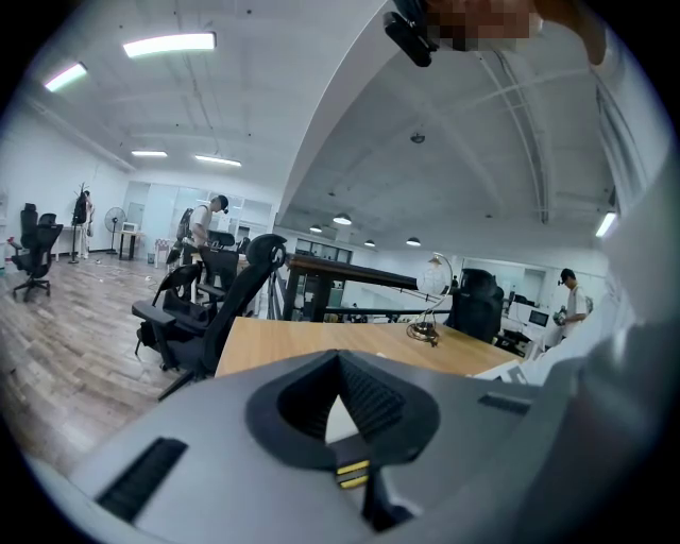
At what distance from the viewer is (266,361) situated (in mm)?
339

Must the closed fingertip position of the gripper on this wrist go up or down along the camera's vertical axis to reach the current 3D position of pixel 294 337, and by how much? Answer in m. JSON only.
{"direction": "down", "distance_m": 0.161}

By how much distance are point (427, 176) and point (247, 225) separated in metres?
5.028

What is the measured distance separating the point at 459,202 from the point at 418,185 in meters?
1.321

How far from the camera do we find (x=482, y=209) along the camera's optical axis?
338.6 centimetres

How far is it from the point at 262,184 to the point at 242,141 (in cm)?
140.5

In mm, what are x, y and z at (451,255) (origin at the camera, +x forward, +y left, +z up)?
(5432, -4329, 618)

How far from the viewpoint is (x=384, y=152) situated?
2.675 metres

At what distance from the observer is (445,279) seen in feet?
2.097

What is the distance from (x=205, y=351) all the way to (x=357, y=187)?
4.632 metres

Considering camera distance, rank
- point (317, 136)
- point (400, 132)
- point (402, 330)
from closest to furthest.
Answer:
point (402, 330), point (317, 136), point (400, 132)

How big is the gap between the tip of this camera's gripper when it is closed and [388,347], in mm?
518

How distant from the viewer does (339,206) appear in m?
5.418

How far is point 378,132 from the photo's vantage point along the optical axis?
2.193 meters

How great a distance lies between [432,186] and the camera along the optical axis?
10.782 feet

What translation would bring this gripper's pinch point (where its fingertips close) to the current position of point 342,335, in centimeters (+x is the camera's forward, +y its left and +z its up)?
(47.3, -0.7, -18.8)

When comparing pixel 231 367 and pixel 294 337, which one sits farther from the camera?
pixel 294 337

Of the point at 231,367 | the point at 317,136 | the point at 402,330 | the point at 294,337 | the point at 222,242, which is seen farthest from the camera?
the point at 222,242

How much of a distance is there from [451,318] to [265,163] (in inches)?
204.77

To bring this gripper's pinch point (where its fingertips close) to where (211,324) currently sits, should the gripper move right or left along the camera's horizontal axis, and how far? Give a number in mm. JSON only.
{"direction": "left", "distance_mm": 587}

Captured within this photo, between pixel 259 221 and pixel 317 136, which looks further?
pixel 259 221

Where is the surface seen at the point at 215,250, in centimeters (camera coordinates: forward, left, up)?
(154.1, 139.2, 24.1)

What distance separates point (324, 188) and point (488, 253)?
587.4cm

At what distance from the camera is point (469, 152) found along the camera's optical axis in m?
1.947

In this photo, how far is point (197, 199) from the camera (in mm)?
3458

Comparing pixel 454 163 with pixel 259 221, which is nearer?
pixel 454 163

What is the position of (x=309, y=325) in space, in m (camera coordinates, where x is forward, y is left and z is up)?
(0.604, 0.113, -0.212)
